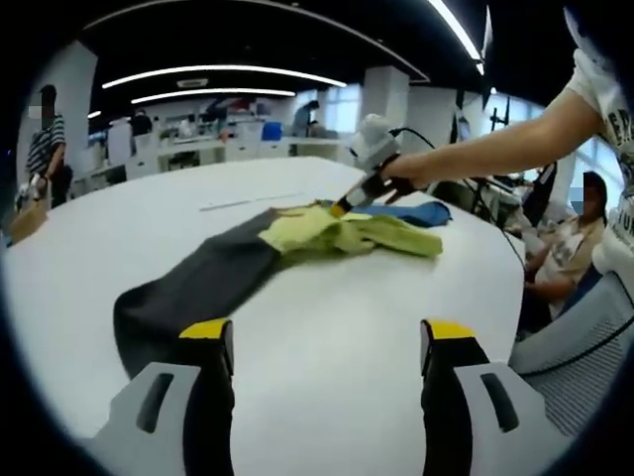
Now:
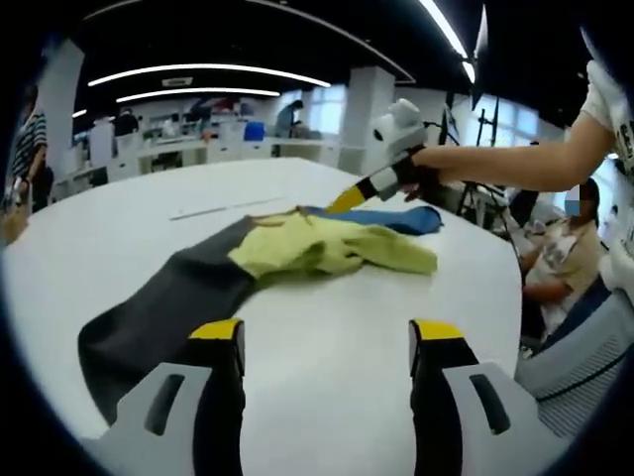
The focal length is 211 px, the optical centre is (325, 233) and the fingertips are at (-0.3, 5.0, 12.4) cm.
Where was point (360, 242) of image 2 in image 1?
[372, 229]
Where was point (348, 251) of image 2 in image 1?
[362, 236]
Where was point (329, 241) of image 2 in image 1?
[345, 228]
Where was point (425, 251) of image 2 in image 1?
[431, 237]
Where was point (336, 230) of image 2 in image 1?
[351, 220]
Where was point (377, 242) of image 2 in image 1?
[388, 229]
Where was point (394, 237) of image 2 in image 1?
[404, 226]
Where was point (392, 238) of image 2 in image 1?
[402, 227]
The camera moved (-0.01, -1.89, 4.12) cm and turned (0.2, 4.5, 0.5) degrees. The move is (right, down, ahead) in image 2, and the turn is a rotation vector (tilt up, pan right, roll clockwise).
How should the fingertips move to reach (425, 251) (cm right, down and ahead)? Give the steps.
In image 1: (431, 237)
Lens distortion: too large to triangulate
Depth by eye ~ 29.9 cm
Right of the camera ~ 15.5 cm
Down from the camera ~ 2.7 cm
From the fingertips = (right, down, depth) - fingertips = (15.5, 2.7, 29.9) - (-0.3, 5.0, 12.4) = (15.8, -2.3, 17.5) cm
Would the fingertips close on that exact spot? no
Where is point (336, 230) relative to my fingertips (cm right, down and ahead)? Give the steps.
In image 1: (351, 220)
Lens distortion: small
Corrected for the turn = (351, 220) rotated by (-0.2, -4.5, -0.5) degrees = (334, 221)
Disparity in y = 221 - 230 = -9 px, too small to triangulate
Depth by eye ~ 37.5 cm
Right of the camera = (x - centre x) * depth / focal length = (336 - 325) * 37.5 / 211 = 2.0 cm
Down from the camera = (y - centre y) * depth / focal length = (230 - 233) * 37.5 / 211 = -0.5 cm
From the fingertips = (right, down, depth) - fingertips = (2.0, -0.5, 37.5) - (-0.3, 5.0, 12.4) = (2.3, -5.5, 25.1) cm
Would the fingertips close on that exact spot? no
